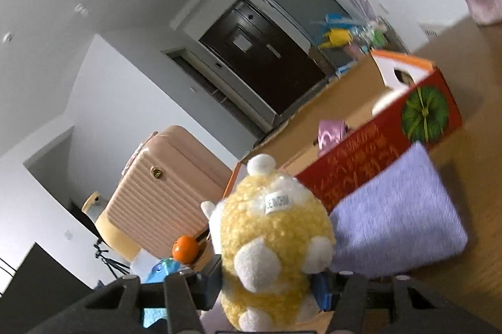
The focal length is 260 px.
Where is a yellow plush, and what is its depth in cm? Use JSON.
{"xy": [272, 235], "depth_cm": 9.7}
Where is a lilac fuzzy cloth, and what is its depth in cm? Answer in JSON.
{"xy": [399, 224], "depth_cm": 16.5}
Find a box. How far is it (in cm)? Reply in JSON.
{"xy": [420, 111], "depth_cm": 20.5}
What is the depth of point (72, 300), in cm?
42.2
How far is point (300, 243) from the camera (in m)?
0.098
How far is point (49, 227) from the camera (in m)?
2.053
